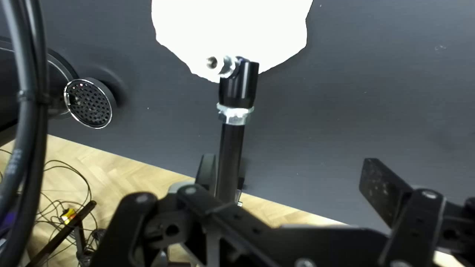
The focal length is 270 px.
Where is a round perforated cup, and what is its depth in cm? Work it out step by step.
Location: (89, 100)
Endpoints: (63, 94), (112, 109)
Apparent size = √((112 - 63)² + (109 - 94)²) = 51 px
Physical size ≈ 9.2 cm
Depth = focal length · physical size / apparent size = 270 · 9.2 / 51 = 48.7 cm
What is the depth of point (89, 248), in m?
1.951
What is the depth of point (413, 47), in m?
0.354
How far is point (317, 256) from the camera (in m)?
0.077
